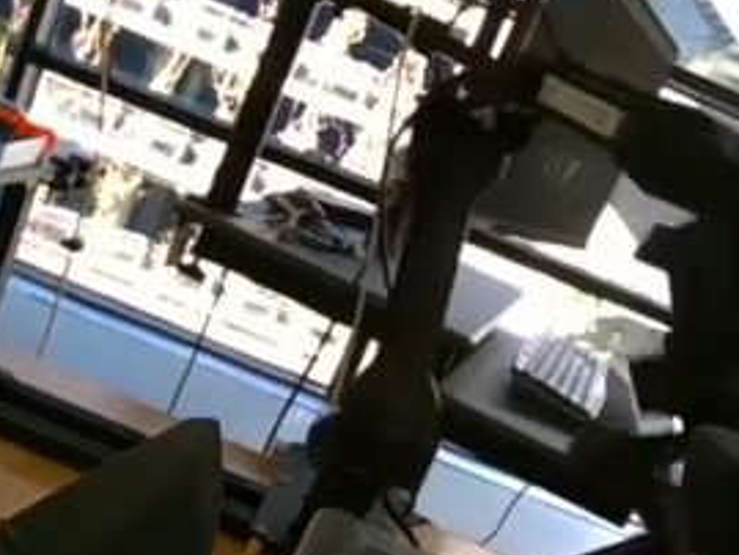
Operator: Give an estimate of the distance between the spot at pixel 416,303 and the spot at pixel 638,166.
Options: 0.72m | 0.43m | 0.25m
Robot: 0.25m
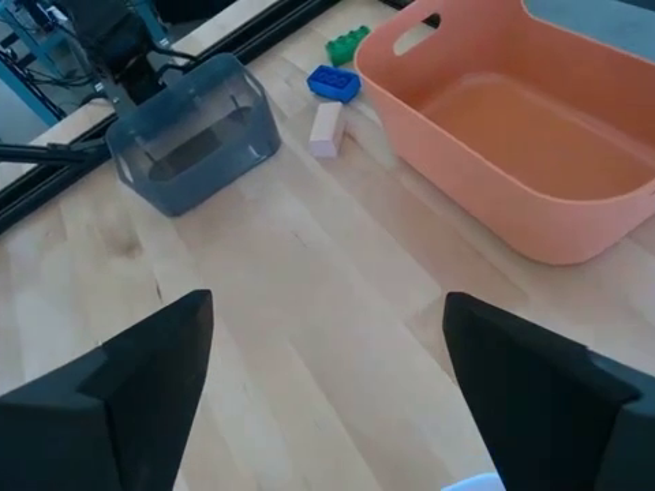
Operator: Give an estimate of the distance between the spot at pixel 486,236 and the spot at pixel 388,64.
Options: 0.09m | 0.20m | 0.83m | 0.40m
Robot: 0.20m
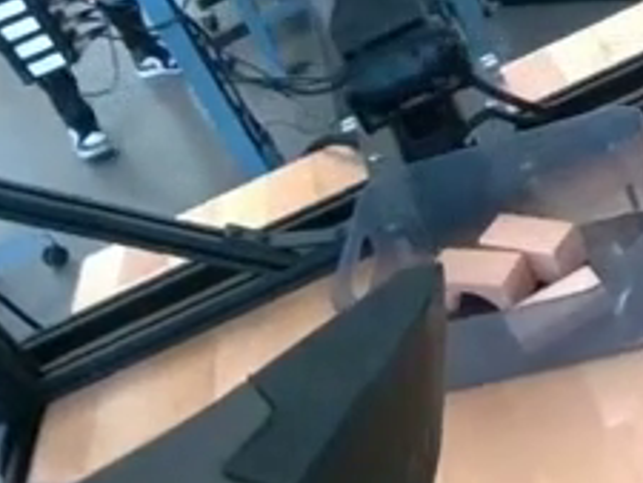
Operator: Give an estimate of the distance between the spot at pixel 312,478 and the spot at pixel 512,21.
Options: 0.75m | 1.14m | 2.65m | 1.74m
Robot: 2.65m
